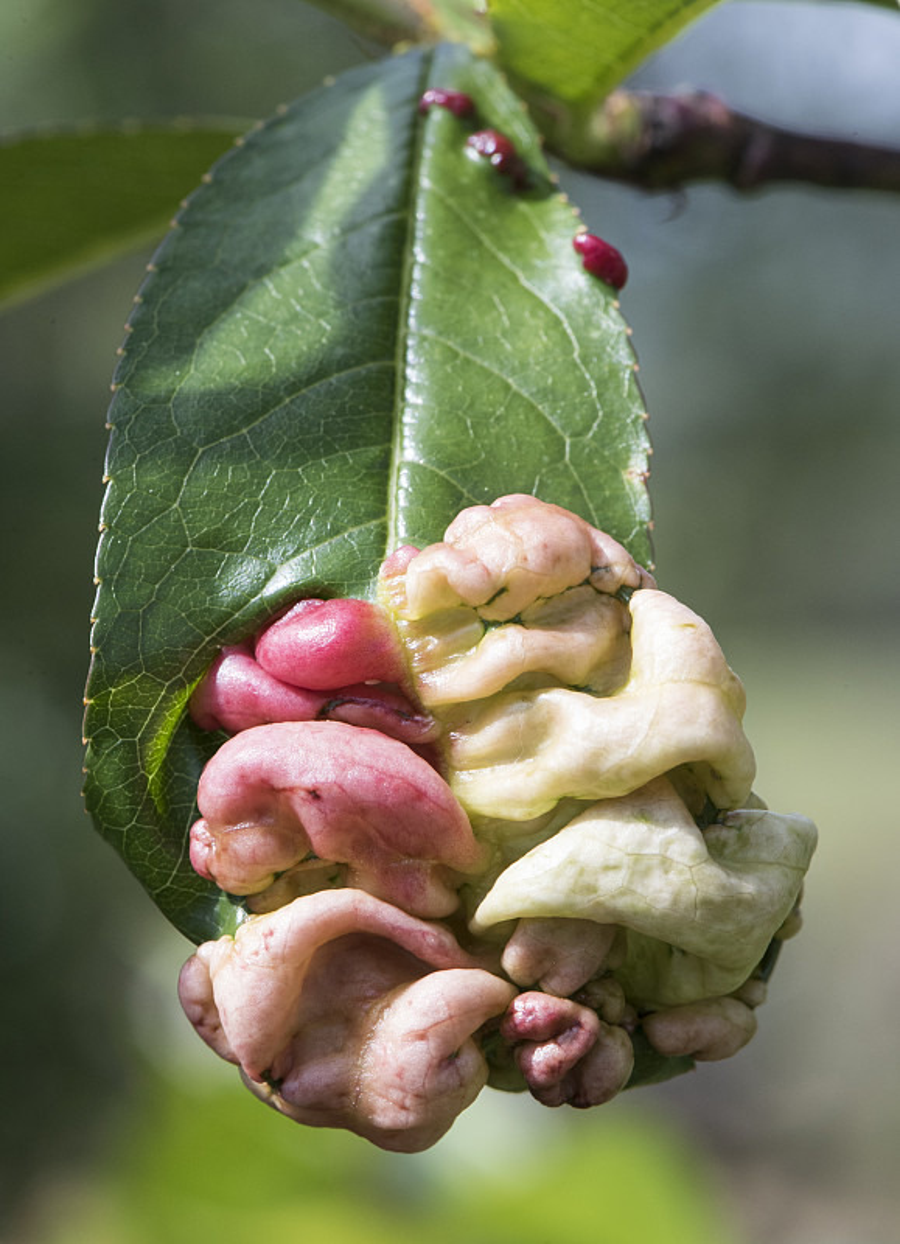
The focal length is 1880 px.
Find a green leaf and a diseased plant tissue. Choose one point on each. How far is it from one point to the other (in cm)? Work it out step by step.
Green leaf: pixel (334, 408), depth ≈ 12.1 cm
Diseased plant tissue: pixel (484, 837), depth ≈ 10.8 cm
Offset across the image ≈ 2.8 cm
Depth offset = 12.1 - 10.8 = 1.3 cm
Straight-line distance = sqrt(offset across the image^2 + depth offset^2) = sqrt(2.8^2 + 1.3^2) = 3.1 cm
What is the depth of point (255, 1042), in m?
0.10
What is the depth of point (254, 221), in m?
0.13
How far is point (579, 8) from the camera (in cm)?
13.7
